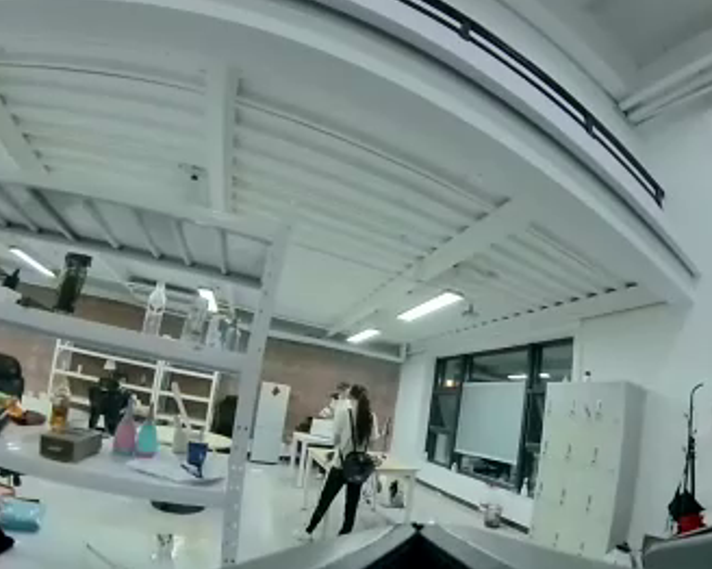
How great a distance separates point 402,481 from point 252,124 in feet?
14.656

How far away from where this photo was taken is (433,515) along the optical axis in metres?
3.405

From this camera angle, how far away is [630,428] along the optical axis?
81.16 inches

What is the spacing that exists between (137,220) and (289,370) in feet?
15.940

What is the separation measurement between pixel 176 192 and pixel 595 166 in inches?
124.80

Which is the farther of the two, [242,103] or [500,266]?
[500,266]

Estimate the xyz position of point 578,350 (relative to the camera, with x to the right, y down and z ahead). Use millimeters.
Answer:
(2523, 661, 3149)

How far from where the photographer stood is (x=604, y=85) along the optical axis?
3.015 metres

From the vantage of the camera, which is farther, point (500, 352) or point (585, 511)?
point (500, 352)

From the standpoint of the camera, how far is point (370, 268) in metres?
3.769

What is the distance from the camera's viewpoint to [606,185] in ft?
5.902

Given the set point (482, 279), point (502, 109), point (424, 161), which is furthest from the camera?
point (482, 279)

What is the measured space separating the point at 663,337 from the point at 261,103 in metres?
3.745

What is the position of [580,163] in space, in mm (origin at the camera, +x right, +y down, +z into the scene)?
(1313, -810, 1734)

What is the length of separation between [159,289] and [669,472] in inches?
149.08

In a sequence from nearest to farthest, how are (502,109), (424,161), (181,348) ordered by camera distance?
(181,348)
(502,109)
(424,161)

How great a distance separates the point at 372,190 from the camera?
250.1cm

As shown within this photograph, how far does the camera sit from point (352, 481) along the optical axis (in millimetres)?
2460

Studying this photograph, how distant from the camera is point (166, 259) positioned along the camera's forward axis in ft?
4.927

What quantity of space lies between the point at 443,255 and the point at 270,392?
4.176 m

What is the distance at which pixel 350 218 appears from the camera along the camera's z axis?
9.509 feet

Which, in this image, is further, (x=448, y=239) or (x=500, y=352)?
(x=500, y=352)

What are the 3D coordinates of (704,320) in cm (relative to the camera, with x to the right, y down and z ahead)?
(303.9, 12.1, 193.5)
